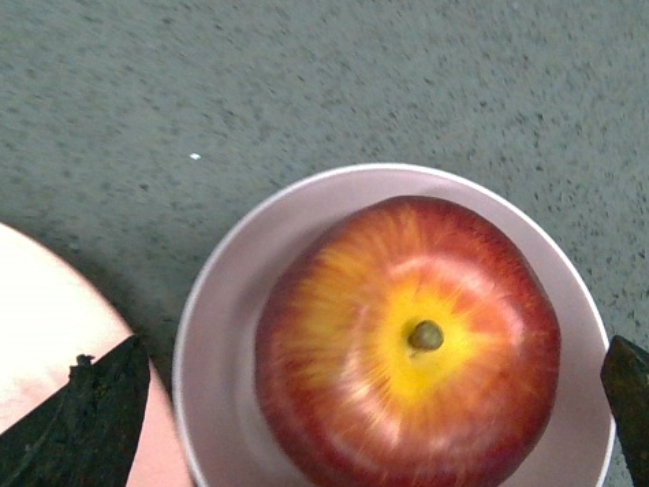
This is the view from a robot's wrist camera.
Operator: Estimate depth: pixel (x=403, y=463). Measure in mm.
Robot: 115
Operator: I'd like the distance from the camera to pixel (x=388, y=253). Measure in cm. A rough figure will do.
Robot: 13
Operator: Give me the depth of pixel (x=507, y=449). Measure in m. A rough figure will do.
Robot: 0.12
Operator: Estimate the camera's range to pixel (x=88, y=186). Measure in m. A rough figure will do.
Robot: 0.20
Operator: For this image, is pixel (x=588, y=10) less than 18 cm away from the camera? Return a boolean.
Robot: False
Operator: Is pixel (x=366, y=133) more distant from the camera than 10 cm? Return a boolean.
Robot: True
